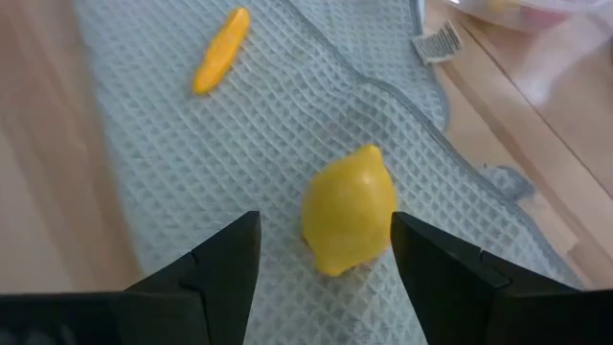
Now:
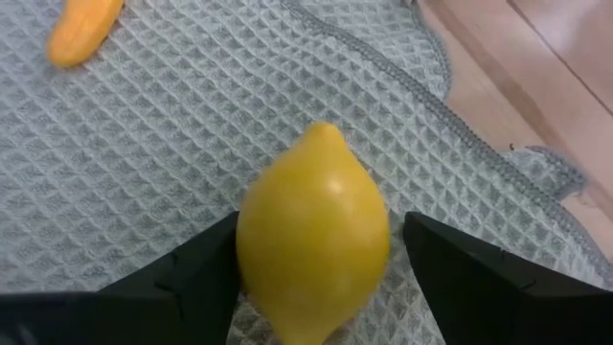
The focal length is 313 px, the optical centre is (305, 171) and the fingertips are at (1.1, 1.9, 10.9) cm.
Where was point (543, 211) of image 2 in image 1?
[506, 209]
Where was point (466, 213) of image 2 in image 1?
[453, 208]
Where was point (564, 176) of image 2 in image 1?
[520, 186]
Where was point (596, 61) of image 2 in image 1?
[561, 114]
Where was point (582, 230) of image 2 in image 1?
[533, 223]
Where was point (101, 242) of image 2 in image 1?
[217, 209]
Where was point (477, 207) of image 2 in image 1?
[461, 204]
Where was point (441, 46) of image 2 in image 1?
[444, 96]
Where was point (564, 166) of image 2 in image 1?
[520, 179]
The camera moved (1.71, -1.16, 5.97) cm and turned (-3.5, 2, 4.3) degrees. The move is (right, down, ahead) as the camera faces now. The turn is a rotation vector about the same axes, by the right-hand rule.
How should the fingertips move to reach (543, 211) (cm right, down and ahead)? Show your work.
Same point in image 1: (506, 209)
Lens distortion: small
With the camera's turn undone = (506, 209) rotated by (3.5, -2, -4.3) degrees = (492, 175)
Disparity in x = 492 - 543 = -51 px
Pixels from centre = 492 - 305 = 187 px
Depth = (focal length · move right - pixels from centre · move ahead) / disparity = (313 · 1.71 - 187 · 5.97) / (-51) = (535.23 - 1116.39) / (-51) = -581.16 / (-51) = 11.4 cm
Right of the camera ≈ 8.8 cm
Down from the camera ≈ 1.5 cm
Offset = (right, down, depth) - fingertips = (8.8, 1.5, 11.4) - (1.1, 1.9, 10.9) = (7.7, -0.4, 0.5) cm
Between the fingers? no
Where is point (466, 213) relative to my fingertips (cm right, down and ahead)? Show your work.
Same point in image 1: (453, 208)
Lens distortion: small
With the camera's turn undone = (453, 208) rotated by (3.5, -2, -4.3) degrees = (441, 178)
Disparity in y = 178 - 213 = -35 px
Pixels from centre = 178 - 171 = 7 px
Depth = (focal length · move down - pixels from centre · move ahead) / disparity = (313 · (-1.16) - 7 · 5.97) / (-35) = (-363.08 - 41.79) / (-35) = -404.87 / (-35) = 11.6 cm
Right of the camera = (x - centre x) · depth / focal length = (466 - 305) · 11.6 / 313 = 6.0 cm
Down from the camera = (y - centre y) · depth / focal length = (213 - 171) · 11.6 / 313 = 1.6 cm
Offset = (right, down, depth) - fingertips = (6.0, 1.6, 11.6) - (1.1, 1.9, 10.9) = (4.9, -0.3, 0.7) cm
Between the fingers? maybe
